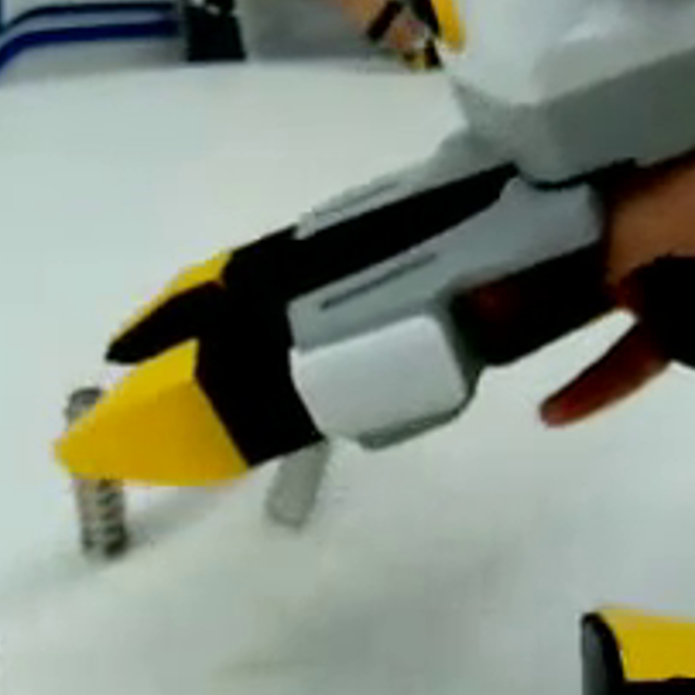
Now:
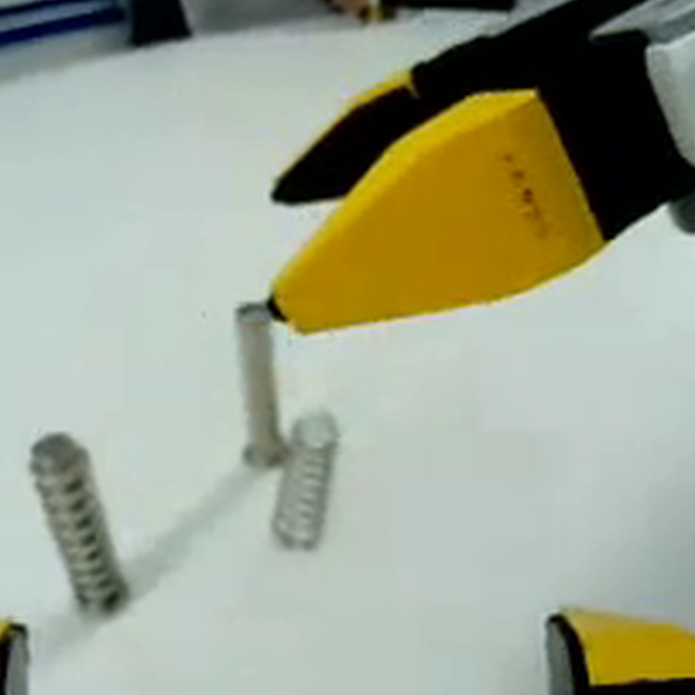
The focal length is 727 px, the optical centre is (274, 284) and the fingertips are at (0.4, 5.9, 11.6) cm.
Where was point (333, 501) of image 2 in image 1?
[326, 488]
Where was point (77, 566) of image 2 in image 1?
[87, 509]
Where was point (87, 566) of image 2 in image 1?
[97, 510]
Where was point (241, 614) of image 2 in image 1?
[236, 583]
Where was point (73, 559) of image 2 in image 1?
[85, 502]
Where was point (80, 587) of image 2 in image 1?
[87, 530]
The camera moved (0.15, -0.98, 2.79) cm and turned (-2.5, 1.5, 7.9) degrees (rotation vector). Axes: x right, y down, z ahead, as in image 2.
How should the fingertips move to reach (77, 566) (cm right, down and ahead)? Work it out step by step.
In image 1: (87, 509)
Lens distortion: too large to triangulate
Depth by eye ~ 18.1 cm
Right of the camera ~ -5.3 cm
Down from the camera ~ 7.6 cm
Offset = (right, down, depth) - fingertips = (-5.3, 7.6, 18.1) - (0.4, 5.9, 11.6) = (-5.7, 1.7, 6.5) cm
Between the fingers? no
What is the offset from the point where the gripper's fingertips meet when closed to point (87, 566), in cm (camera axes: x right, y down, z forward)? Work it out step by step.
In image 1: (97, 510)
Lens distortion: too large to triangulate
Depth by eye ~ 18.2 cm
Right of the camera ~ -5.1 cm
Down from the camera ~ 7.7 cm
Offset = (right, down, depth) - fingertips = (-5.1, 7.7, 18.2) - (0.4, 5.9, 11.6) = (-5.5, 1.8, 6.6) cm
Between the fingers? no
